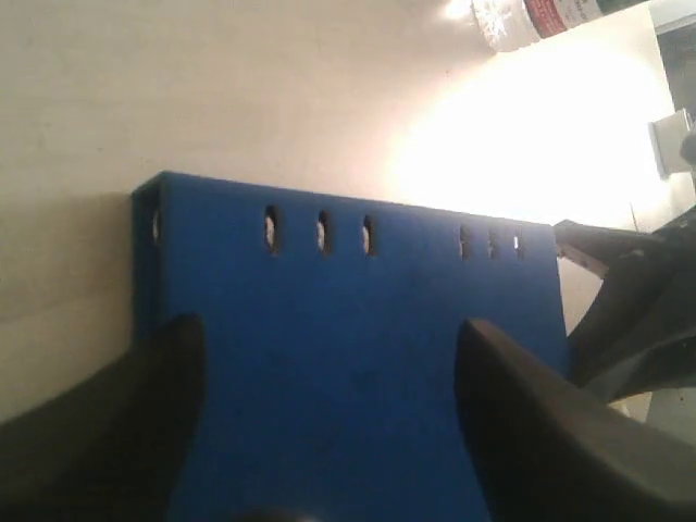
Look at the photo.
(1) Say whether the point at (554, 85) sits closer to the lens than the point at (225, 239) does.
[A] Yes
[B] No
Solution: B
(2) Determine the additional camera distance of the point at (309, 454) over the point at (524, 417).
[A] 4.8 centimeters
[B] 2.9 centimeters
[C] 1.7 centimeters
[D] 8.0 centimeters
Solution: A
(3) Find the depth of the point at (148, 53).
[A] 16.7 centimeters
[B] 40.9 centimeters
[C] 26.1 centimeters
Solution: A
